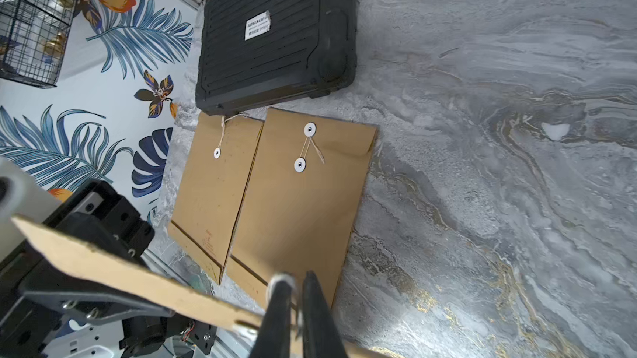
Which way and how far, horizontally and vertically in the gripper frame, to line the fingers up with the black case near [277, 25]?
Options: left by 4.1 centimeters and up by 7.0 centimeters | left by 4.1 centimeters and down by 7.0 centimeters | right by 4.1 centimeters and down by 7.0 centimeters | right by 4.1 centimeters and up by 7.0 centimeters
left by 4.1 centimeters and up by 7.0 centimeters
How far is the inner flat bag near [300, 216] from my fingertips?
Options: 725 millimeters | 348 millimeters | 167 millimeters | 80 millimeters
348 millimeters
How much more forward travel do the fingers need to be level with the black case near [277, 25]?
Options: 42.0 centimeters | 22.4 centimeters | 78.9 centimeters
42.0 centimeters
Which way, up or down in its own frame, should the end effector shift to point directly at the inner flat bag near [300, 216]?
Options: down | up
down
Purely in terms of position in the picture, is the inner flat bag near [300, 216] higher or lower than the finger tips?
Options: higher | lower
higher
